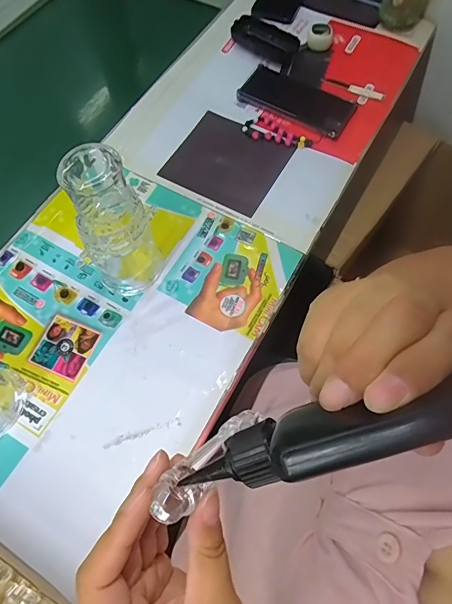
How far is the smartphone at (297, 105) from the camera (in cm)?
59.5
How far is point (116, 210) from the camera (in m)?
0.384
